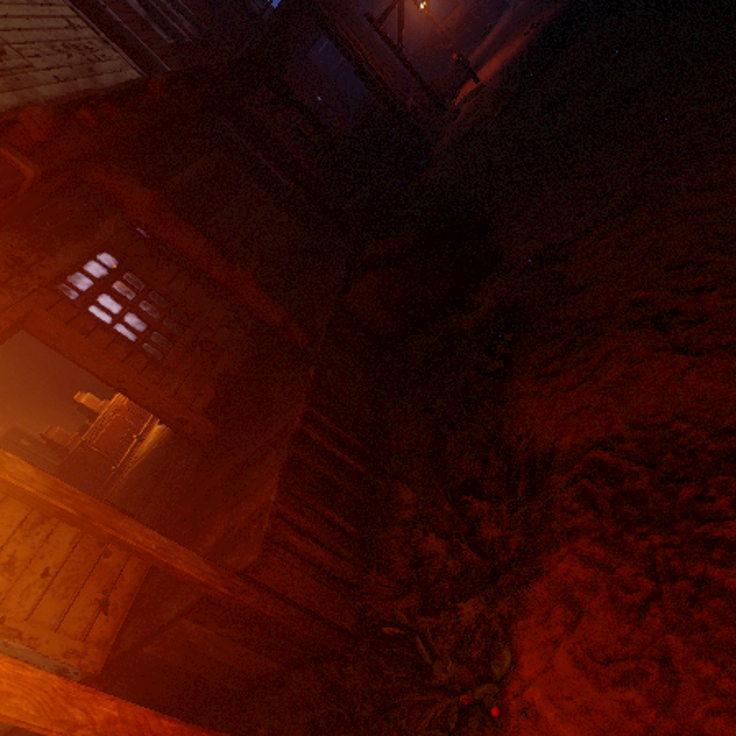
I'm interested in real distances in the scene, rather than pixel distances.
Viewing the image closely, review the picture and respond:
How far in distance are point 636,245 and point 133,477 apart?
330 inches

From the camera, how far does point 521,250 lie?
580 centimetres

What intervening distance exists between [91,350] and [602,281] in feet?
16.8

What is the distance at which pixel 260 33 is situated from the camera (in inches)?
575

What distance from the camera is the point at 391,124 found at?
1350 cm

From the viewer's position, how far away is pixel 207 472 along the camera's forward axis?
220 inches

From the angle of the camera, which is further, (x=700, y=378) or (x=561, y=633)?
(x=700, y=378)

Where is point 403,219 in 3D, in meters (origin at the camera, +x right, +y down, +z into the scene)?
(0.77, -2.93, 10.86)

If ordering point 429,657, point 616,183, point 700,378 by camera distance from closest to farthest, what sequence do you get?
point 429,657 < point 700,378 < point 616,183

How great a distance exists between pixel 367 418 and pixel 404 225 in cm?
572

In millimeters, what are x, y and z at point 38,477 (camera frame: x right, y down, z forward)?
(-1662, 573, 2821)

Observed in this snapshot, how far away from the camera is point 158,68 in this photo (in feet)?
40.9

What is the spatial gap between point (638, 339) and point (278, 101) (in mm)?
9957

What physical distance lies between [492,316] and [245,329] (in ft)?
14.2

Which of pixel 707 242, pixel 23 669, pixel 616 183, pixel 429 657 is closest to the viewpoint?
pixel 23 669

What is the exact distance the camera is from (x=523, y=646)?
8.24 ft

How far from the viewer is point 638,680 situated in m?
1.99

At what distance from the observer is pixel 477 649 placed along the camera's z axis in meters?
2.54

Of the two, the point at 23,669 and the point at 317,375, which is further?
the point at 317,375

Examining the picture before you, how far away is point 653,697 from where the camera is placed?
1.91 metres

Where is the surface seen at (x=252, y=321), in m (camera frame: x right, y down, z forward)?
(-1.77, -0.69, 8.58)

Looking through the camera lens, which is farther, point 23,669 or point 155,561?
point 155,561

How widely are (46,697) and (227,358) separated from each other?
5981mm
